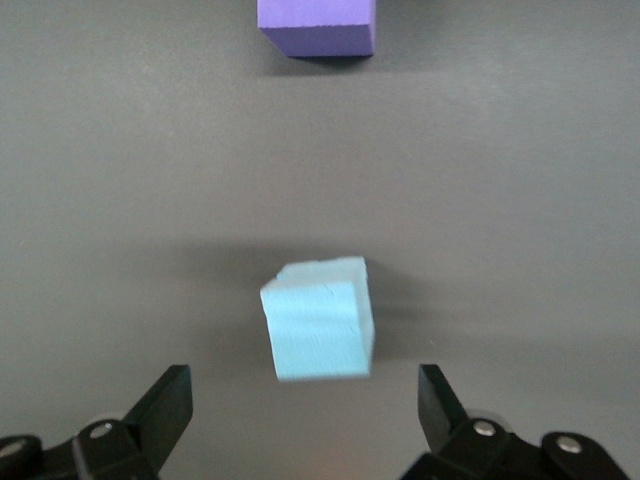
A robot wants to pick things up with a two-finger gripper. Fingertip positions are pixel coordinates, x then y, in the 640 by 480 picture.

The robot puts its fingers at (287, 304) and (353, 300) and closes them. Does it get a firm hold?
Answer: No

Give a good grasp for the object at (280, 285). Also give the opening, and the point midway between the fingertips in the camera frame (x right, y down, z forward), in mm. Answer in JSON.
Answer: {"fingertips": [[265, 321], [382, 305]], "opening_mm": 82, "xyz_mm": [0, 49, 261]}

